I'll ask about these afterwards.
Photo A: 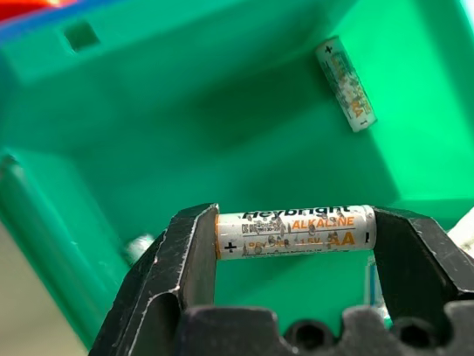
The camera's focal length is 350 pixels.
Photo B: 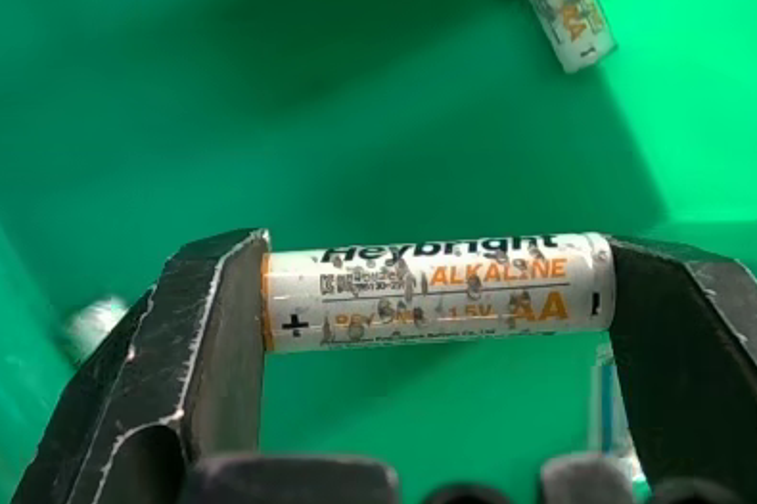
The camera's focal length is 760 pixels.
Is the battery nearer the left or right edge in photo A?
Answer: right
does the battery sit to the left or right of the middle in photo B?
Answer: right
